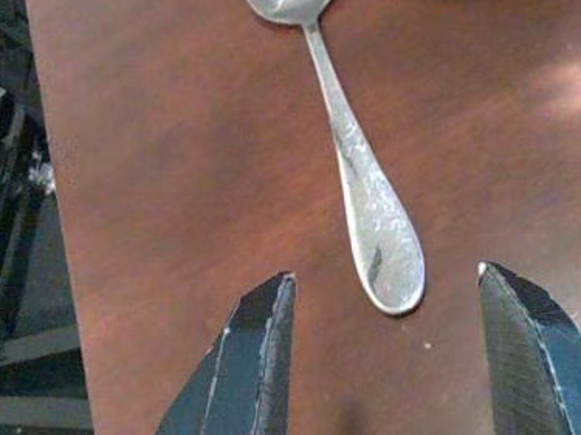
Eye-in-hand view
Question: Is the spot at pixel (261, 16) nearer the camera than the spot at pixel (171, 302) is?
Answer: no

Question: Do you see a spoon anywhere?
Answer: yes

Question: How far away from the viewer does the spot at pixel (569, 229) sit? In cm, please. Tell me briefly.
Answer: Somewhere near 14.7 centimeters.

